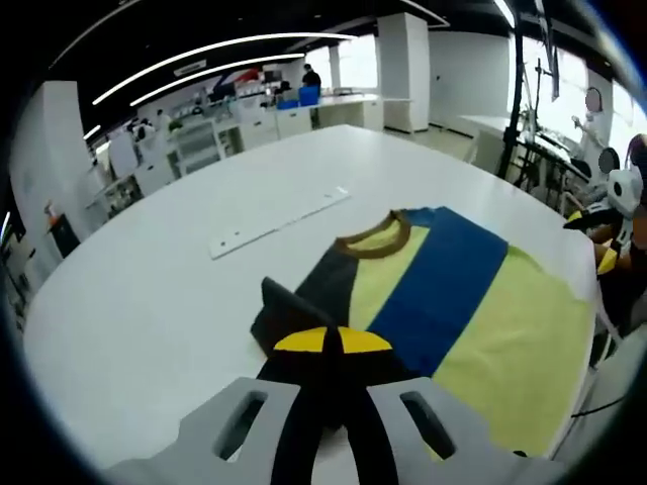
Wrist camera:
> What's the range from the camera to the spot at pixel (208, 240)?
1.2 feet
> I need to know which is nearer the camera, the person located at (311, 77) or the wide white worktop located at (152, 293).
the wide white worktop
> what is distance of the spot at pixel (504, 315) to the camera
0.7 feet
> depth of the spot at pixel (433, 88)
11.2 feet
